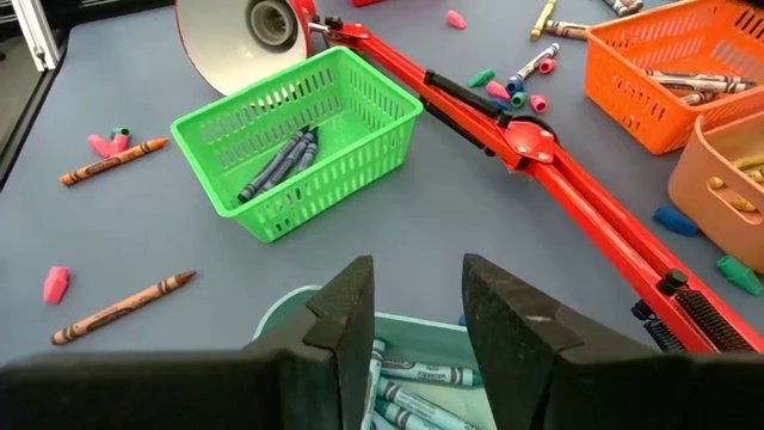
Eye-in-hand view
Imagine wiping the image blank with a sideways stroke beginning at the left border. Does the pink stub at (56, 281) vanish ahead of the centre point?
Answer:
Yes
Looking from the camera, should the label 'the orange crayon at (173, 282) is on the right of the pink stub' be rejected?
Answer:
No
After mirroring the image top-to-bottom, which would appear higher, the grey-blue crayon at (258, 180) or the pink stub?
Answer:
The pink stub
